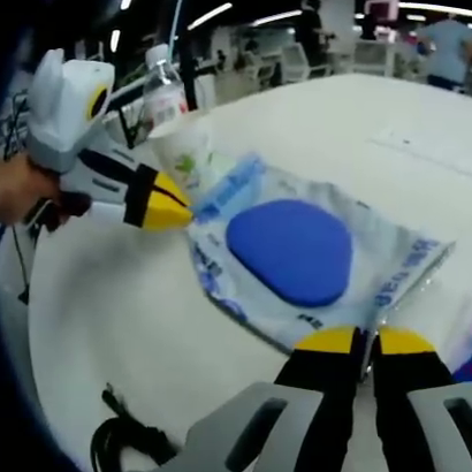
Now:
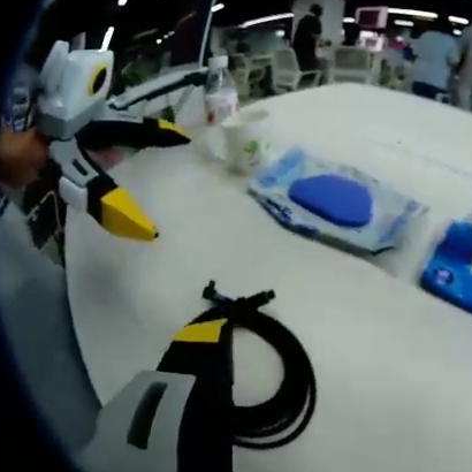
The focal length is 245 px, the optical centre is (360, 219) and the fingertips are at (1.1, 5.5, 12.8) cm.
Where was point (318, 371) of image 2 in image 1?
out of view
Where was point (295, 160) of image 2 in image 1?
[246, 176]
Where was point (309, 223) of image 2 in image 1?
[237, 301]
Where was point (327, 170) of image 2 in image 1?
[290, 192]
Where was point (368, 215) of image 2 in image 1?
[344, 281]
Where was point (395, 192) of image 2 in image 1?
[393, 225]
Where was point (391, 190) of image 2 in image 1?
[388, 221]
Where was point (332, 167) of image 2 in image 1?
[298, 186]
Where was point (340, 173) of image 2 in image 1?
[308, 196]
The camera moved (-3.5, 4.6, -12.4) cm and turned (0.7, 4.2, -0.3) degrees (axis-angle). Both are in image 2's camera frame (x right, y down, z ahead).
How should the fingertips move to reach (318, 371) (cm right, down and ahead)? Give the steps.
Match in image 1: out of view, so can't triangulate
Depth by eye ≈ 14.8 cm
Right of the camera ≈ -3.0 cm
Down from the camera ≈ 10.8 cm
Offset = (right, down, depth) - fingertips = (-3.0, 10.8, 14.8) - (1.1, 5.5, 12.8) = (-4.1, 5.3, 2.0) cm
Would closing now pinch that exact spot? no
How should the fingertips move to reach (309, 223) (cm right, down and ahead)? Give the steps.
Match in image 1: (237, 301)
Lens distortion: too large to triangulate
Depth by eye ≈ 25.1 cm
Right of the camera ≈ -5.4 cm
Down from the camera ≈ 0.4 cm
Offset = (right, down, depth) - fingertips = (-5.4, 0.4, 25.1) - (1.1, 5.5, 12.8) = (-6.5, -5.1, 12.3) cm
Would closing now pinch that exact spot? no
